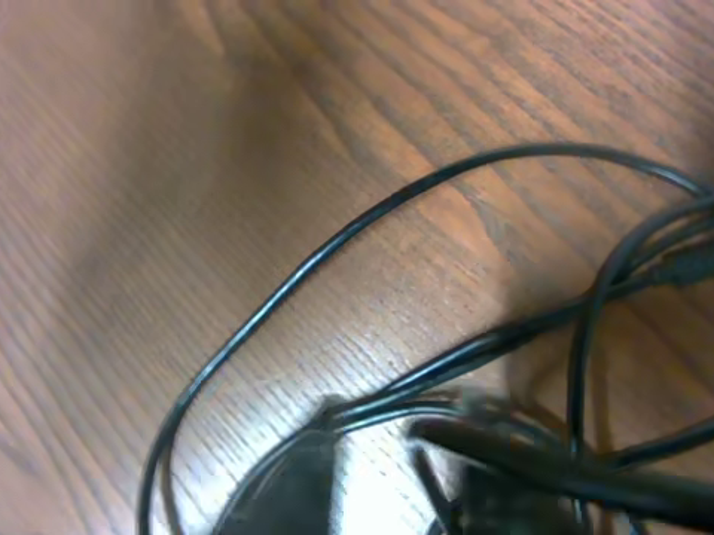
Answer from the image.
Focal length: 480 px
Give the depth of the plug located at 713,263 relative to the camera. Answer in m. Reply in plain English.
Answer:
0.151 m or so.
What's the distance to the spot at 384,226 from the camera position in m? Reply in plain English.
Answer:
Close to 0.184 m.
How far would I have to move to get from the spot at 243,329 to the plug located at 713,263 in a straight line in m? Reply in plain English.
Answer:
~0.168 m
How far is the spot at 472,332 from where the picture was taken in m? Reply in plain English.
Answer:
0.169 m.
